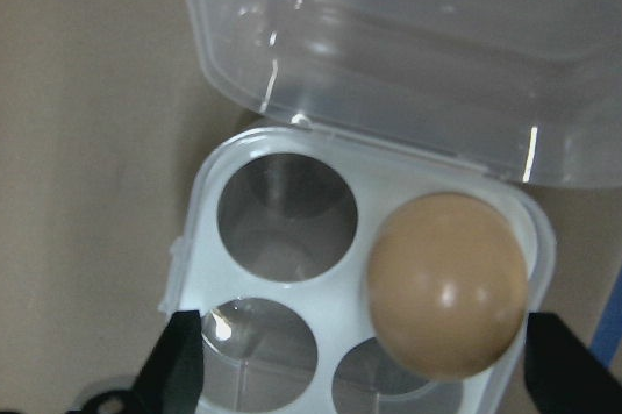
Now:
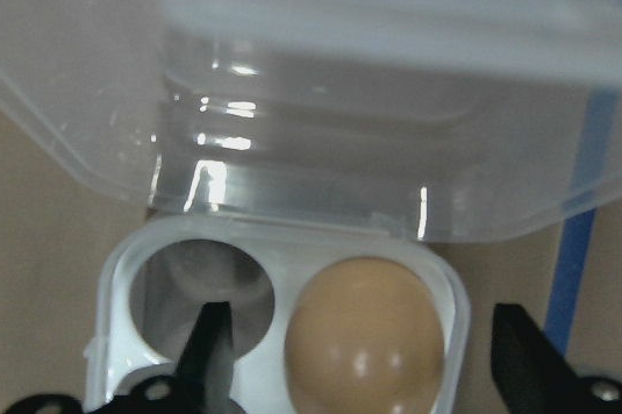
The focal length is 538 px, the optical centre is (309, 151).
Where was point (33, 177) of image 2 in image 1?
[129, 78]
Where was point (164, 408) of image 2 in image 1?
on the gripper
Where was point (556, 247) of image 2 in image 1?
out of view
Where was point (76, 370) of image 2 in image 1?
[147, 272]
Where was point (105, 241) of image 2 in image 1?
[190, 151]
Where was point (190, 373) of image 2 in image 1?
on the gripper
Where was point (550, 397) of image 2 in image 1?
on the gripper
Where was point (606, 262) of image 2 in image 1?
out of view
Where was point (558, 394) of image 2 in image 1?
on the gripper
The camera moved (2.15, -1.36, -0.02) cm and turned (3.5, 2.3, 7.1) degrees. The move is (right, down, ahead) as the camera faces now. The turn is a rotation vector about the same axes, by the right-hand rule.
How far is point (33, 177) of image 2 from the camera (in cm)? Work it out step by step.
Same point in image 1: (129, 78)
Lens distortion: small
With the camera's turn undone = (129, 78) rotated by (-3.5, -2.3, -7.1) degrees = (100, 135)
Disparity in x = 100 - 33 = 67 px
Pixels from centre = 100 - 309 = -209 px
Depth = (focal length × move right - pixels from centre × move ahead) / disparity = (538 × 2.15 - (-209) × (-0.02)) / 67 = (1156.7 - 4.18) / 67 = 1152.52 / 67 = 17.2 cm
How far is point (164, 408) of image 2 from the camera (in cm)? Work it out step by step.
Same point in image 1: it moves with the camera, so can't triangulate
Depth ≈ 10.0 cm
